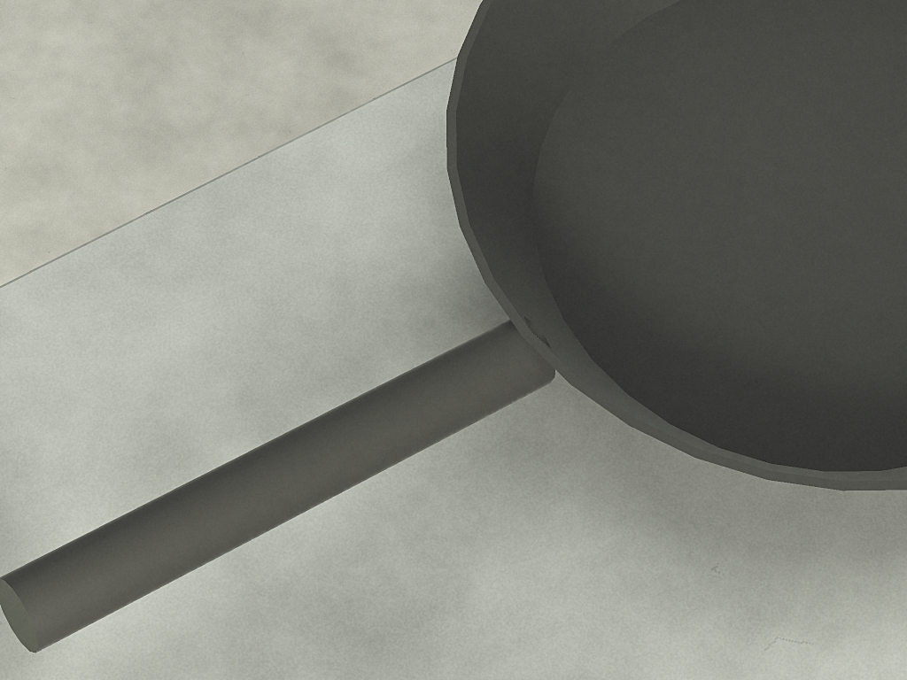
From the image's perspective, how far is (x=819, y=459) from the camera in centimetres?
76.6

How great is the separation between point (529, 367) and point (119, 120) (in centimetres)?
109.2

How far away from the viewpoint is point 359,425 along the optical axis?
0.714 meters

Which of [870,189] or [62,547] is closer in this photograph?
[62,547]

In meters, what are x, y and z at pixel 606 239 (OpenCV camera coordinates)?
(0.048, -0.031, 0.805)

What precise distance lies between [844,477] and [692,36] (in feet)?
0.594

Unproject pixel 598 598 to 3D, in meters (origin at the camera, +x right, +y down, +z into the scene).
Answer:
(0.042, 0.075, 0.748)

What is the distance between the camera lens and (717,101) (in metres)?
0.831

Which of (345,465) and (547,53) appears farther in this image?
(547,53)

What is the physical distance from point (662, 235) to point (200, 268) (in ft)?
0.476

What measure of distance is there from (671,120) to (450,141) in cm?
8.9

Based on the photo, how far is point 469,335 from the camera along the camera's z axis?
793mm

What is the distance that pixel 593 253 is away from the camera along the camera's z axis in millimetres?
802

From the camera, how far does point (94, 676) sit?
73.7 cm

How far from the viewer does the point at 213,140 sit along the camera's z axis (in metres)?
1.780

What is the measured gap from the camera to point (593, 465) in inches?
30.31

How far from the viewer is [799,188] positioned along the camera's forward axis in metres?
0.814

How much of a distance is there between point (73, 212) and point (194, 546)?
3.571ft

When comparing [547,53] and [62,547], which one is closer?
[62,547]

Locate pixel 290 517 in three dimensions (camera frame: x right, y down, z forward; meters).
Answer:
(-0.045, 0.049, 0.709)

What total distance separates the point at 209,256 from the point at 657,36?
16.5 cm
